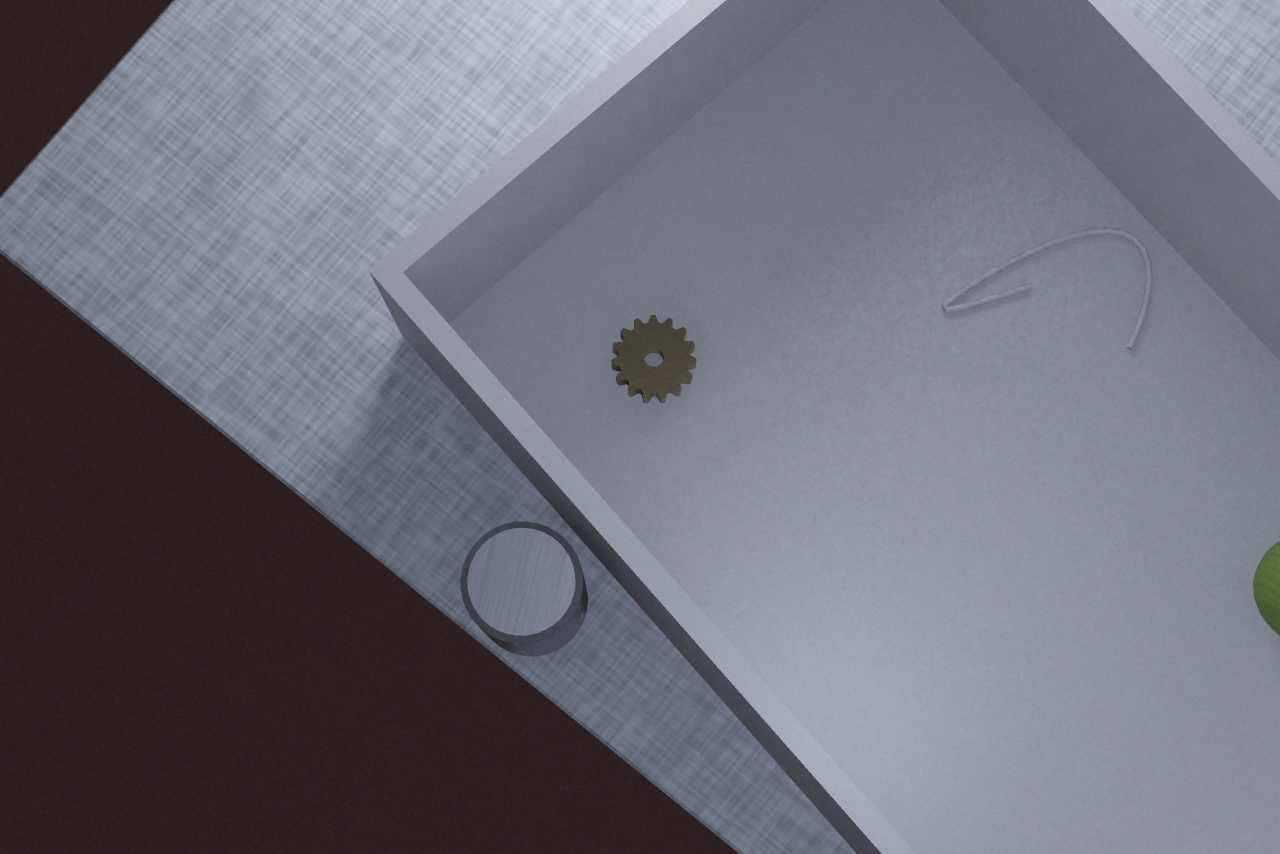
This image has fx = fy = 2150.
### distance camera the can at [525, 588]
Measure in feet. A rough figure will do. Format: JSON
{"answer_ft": 4}

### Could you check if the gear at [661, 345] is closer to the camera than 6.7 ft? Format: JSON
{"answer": true}

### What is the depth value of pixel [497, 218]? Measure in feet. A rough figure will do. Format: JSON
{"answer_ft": 4}

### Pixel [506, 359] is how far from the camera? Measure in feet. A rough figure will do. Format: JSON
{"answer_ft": 4}

